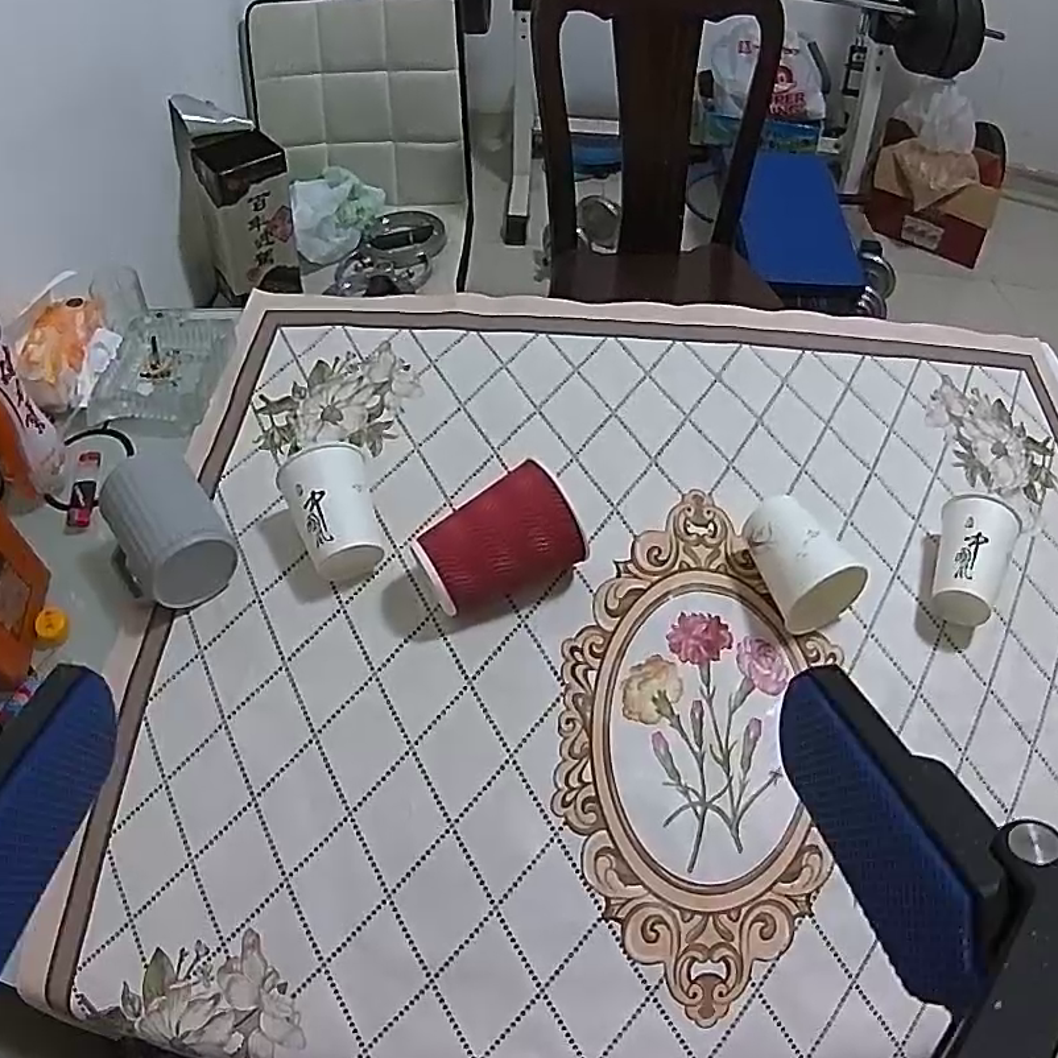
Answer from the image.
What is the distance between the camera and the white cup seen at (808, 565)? I'd estimate 0.512 metres.
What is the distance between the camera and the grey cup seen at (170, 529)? I'd estimate 0.551 metres.
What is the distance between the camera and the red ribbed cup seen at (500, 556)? I'd estimate 0.540 metres.
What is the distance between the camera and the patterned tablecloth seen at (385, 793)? I'd estimate 0.490 metres.
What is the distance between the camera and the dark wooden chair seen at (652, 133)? I'd estimate 1.227 metres.
